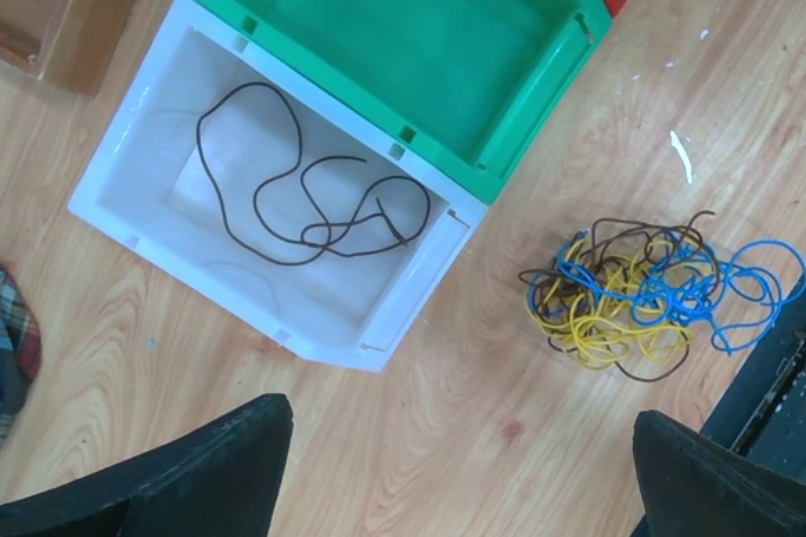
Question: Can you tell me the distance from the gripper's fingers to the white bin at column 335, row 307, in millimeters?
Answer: The distance from the fingertips to the white bin is 254 mm.

